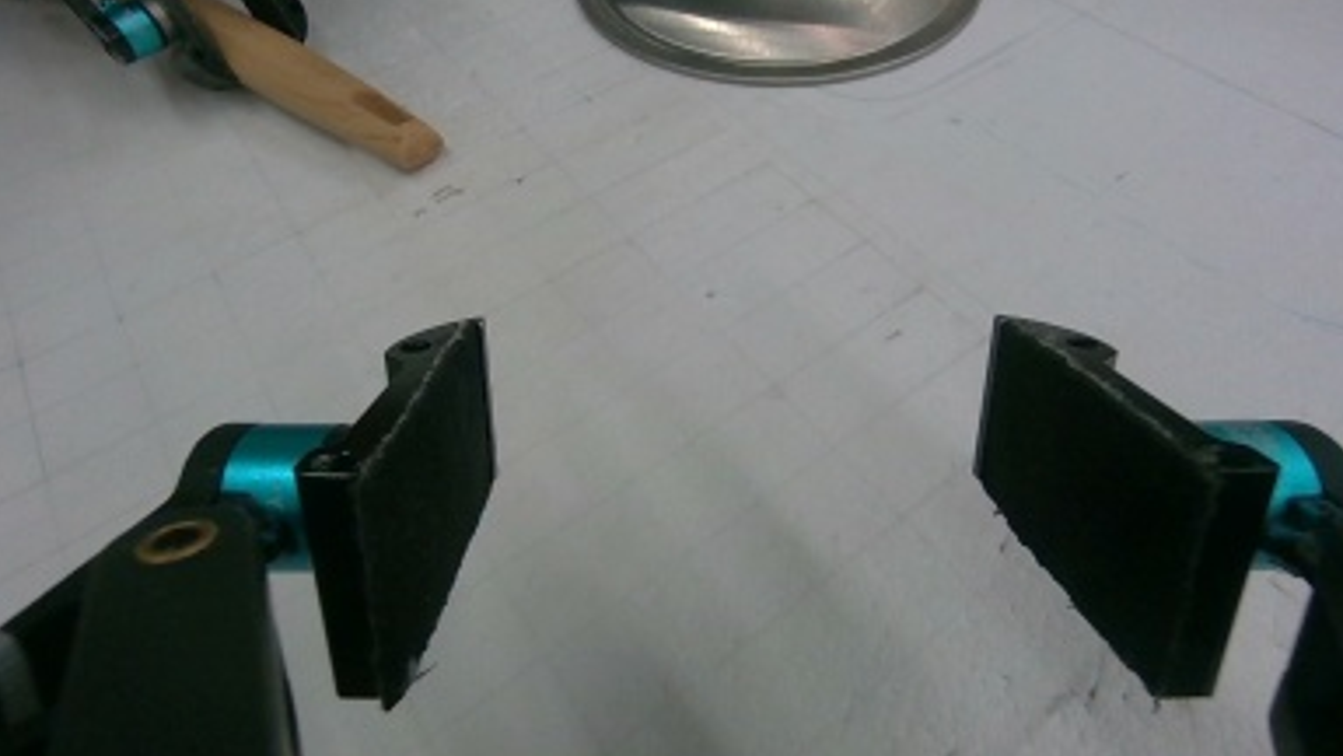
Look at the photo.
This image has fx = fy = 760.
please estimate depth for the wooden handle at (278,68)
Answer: 23.1cm
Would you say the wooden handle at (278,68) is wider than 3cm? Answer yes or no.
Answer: No
